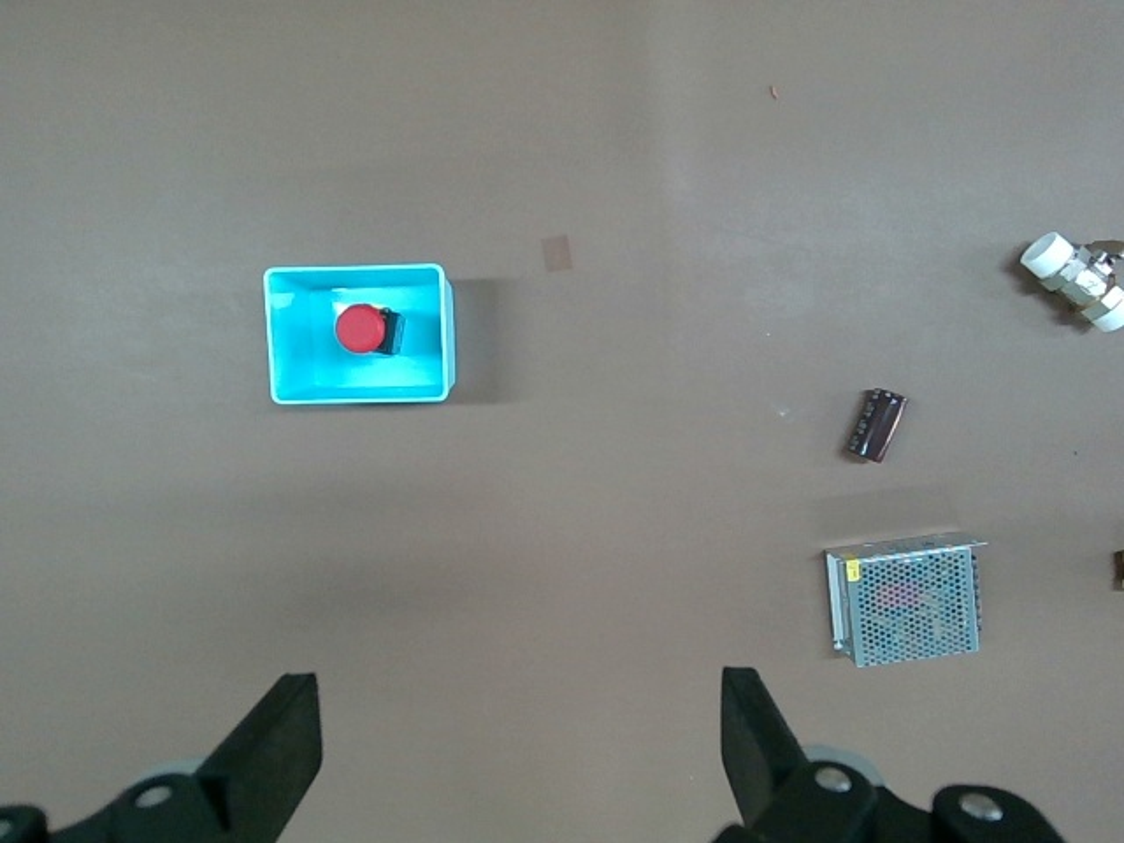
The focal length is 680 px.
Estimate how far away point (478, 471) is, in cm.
61.9
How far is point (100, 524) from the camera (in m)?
0.630
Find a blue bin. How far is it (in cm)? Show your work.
Location: (313, 369)
Edges: (267, 336), (453, 332)
Size in pixels = sqrt((453 - 267)**2 + (336 - 332)**2) = 186 px
True size ~ 15.0 cm
Distance = focal length * true size / size in pixels = 680 * 15.0 / 186 = 54.8 cm
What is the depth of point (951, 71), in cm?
57.4
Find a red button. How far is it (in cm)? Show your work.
Location: (360, 325)
Edges: (336, 328), (385, 328)
Size in pixels = 385 - 336 = 49 px
True size ~ 3.8 cm
Distance = focal length * true size / size in pixels = 680 * 3.8 / 49 = 52.7 cm
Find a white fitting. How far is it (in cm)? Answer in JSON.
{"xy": [1051, 250], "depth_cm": 56.2}
